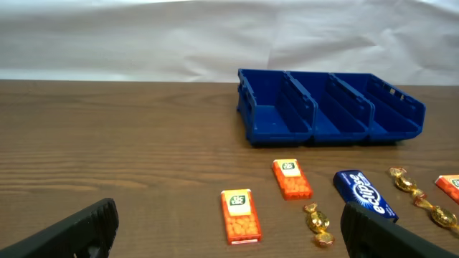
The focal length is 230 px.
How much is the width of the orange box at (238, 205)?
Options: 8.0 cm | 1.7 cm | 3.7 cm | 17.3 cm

3.7 cm

